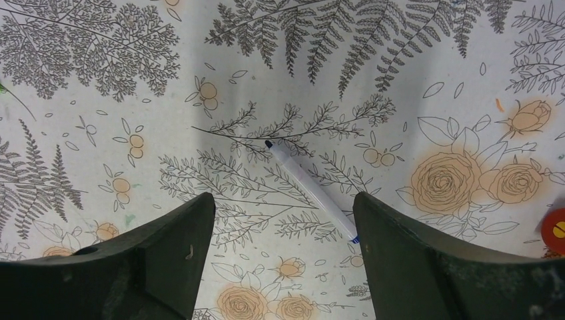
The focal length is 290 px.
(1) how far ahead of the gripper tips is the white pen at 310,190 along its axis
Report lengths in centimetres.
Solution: Approximately 2.0 centimetres.
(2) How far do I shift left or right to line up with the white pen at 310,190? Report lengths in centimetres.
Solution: Right: 1.7 centimetres.
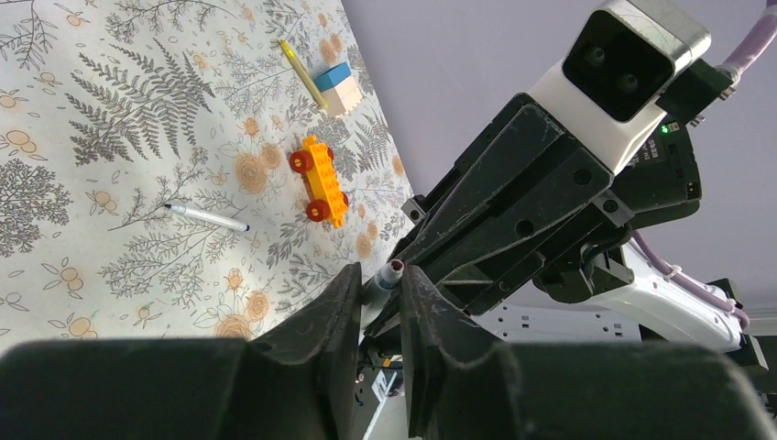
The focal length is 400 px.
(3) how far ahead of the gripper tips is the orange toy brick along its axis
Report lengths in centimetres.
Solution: Approximately 27.7 centimetres.
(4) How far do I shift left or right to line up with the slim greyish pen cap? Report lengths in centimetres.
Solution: Right: 0.2 centimetres.
